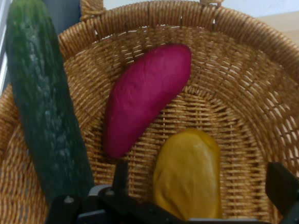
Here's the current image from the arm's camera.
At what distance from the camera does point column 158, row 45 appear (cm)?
roughly 26.8 centimetres
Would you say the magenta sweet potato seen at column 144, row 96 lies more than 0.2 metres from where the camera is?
yes
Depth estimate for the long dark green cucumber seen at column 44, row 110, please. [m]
roughly 0.208 metres
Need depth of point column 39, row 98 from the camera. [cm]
roughly 20.8 centimetres
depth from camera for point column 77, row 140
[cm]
roughly 22.1 centimetres
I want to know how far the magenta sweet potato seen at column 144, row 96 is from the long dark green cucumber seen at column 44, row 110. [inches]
roughly 3.1 inches
